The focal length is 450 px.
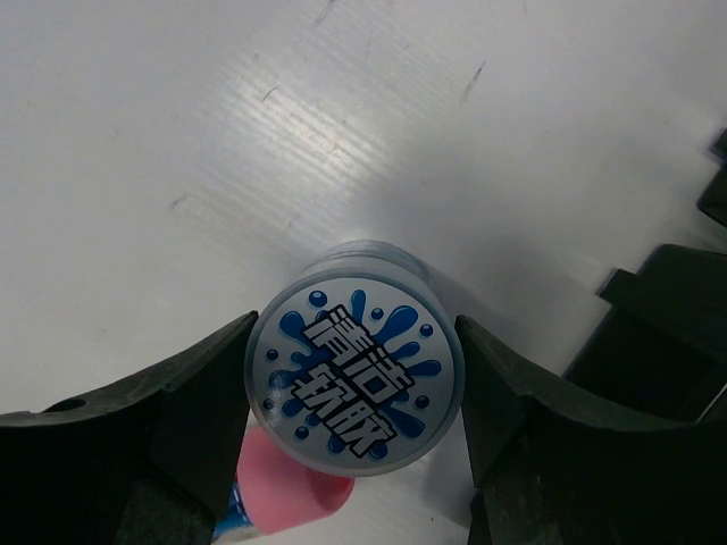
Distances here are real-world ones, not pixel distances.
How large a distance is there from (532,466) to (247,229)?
0.149 m

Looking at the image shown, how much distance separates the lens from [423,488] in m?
0.208

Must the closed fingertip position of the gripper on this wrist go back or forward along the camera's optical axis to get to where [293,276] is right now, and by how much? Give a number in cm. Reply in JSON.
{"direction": "forward", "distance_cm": 4.3}

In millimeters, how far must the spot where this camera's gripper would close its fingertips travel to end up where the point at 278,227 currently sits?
64

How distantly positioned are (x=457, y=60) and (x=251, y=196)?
99 millimetres

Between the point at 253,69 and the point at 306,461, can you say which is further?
the point at 253,69

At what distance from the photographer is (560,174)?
18.1 cm

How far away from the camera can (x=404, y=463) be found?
4.46 inches

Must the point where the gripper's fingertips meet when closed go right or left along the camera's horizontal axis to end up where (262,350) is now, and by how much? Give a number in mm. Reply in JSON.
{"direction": "left", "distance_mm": 21}

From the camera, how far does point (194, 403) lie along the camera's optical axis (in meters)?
0.093

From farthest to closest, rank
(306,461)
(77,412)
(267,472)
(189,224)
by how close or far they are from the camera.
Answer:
(189,224), (267,472), (306,461), (77,412)

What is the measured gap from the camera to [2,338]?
0.663ft

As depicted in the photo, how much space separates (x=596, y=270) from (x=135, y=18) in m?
0.214

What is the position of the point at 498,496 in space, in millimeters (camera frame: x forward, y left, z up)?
(93, -26, -48)

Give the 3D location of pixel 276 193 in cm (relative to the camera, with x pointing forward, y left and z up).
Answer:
(18.6, 4.0, 3.2)

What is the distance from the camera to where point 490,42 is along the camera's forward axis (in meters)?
0.173

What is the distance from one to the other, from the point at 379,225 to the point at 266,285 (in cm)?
5.6

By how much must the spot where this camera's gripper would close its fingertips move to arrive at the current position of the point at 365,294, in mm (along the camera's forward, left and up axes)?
(-45, -4, 13)

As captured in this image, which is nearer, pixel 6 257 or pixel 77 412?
pixel 77 412

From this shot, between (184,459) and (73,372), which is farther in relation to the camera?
(73,372)

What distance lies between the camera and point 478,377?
0.361ft

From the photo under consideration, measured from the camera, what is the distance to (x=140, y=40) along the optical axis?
17.7 centimetres

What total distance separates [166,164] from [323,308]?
0.122m

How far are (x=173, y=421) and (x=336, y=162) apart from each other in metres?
0.125

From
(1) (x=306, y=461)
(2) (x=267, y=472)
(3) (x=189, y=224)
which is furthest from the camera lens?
(3) (x=189, y=224)

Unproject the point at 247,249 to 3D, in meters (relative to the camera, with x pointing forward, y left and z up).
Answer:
(0.191, 0.054, 0.009)

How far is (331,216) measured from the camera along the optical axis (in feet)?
0.613
